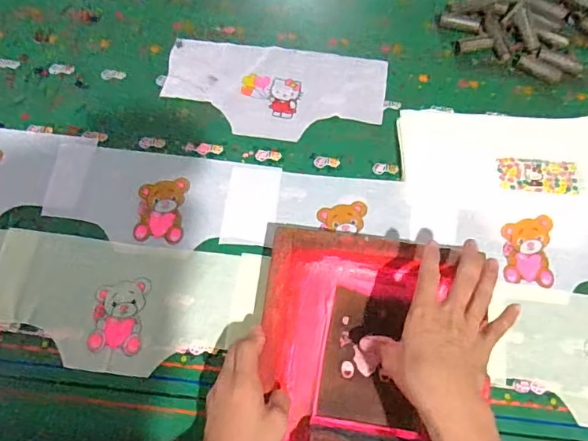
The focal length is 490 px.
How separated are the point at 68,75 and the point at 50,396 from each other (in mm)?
428

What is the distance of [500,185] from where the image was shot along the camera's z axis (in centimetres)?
61.0

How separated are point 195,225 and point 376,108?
291 millimetres

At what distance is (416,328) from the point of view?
44.8cm

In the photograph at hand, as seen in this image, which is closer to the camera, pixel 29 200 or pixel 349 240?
pixel 349 240

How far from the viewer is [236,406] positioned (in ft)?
1.431

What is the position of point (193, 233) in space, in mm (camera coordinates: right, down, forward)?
(-123, 16, 597)

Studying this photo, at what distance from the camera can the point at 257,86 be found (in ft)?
2.232

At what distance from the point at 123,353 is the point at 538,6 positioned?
73.2 cm

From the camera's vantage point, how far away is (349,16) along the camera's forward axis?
0.736 m

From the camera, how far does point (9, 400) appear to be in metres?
0.531

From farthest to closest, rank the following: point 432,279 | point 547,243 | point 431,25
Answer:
point 431,25 → point 547,243 → point 432,279

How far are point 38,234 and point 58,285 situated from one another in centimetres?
7.2

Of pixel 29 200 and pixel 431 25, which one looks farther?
pixel 431 25

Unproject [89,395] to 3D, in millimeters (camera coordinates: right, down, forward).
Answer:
(-224, 192, 532)

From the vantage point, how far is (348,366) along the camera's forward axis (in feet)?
1.770

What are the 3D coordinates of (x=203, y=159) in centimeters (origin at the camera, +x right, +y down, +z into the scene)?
(-11.7, -7.9, 63.5)

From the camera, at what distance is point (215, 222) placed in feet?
1.972

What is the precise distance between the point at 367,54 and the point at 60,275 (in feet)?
1.651

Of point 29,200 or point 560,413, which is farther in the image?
point 29,200

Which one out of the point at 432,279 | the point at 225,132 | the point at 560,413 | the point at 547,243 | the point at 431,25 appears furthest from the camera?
the point at 431,25

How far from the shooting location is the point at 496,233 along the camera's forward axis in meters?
0.592

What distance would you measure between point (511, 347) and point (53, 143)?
2.019 ft
